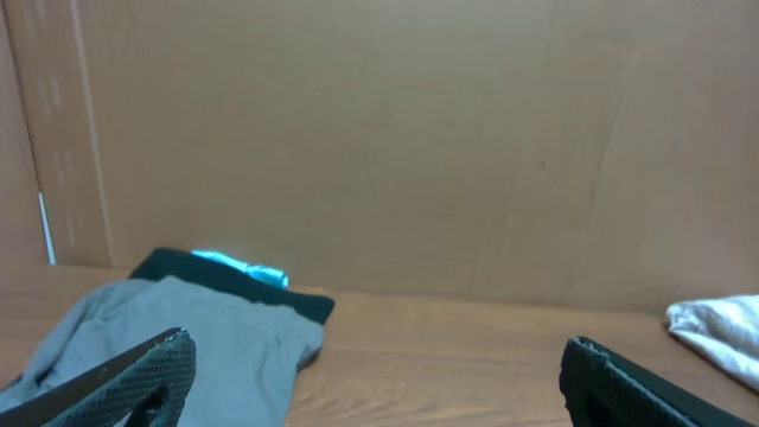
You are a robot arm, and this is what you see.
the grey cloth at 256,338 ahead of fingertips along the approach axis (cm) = 28.0
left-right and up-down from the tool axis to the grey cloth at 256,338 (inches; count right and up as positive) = [-5.9, -10.5]
